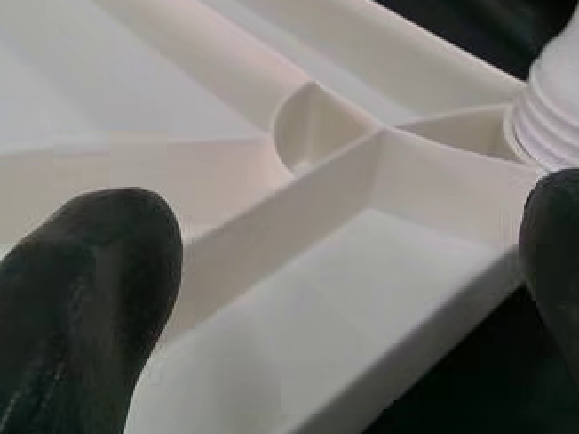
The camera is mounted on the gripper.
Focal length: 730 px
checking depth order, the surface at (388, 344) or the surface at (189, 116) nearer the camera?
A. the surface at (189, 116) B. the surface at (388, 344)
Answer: B
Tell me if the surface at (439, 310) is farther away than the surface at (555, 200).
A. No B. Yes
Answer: B
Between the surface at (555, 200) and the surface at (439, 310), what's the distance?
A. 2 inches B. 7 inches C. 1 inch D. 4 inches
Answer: D
